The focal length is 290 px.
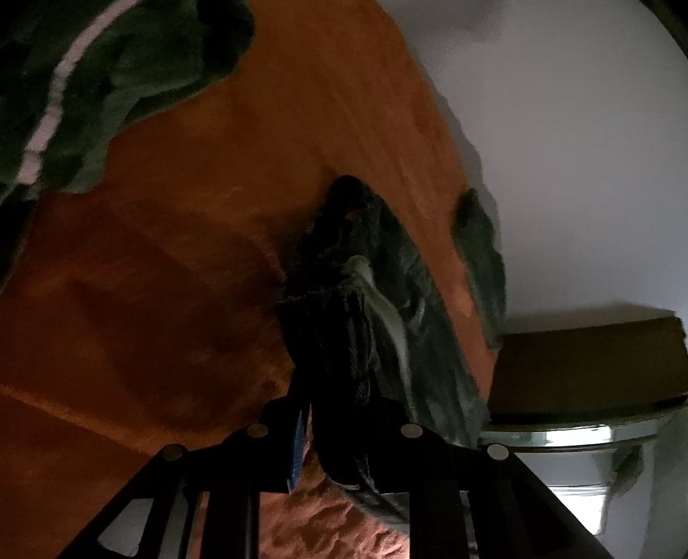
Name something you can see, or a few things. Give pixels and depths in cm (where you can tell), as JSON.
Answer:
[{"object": "orange bedspread", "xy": [188, 273], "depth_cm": 22.0}, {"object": "dark garment", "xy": [374, 283]}]

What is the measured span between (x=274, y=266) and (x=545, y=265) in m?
1.350

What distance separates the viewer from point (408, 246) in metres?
0.439

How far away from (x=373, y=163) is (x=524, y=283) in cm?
122.3

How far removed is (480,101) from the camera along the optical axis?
831 mm

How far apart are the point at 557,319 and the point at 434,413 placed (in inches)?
50.00

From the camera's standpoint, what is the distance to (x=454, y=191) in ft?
2.595

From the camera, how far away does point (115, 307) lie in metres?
0.166

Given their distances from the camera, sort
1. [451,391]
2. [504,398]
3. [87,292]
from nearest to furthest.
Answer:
[87,292], [451,391], [504,398]

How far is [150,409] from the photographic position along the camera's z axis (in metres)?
0.176

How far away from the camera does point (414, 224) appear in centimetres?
55.0

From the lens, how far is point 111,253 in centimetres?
16.8

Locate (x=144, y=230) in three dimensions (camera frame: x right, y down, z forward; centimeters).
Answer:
(-16.2, -4.4, 19.2)

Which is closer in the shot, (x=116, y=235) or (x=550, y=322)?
(x=116, y=235)

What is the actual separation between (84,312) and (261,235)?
18.5 centimetres

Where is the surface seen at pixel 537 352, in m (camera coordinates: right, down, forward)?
(1.021, 0.358, 1.221)

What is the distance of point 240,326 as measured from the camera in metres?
0.250

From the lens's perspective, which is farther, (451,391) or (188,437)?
(451,391)
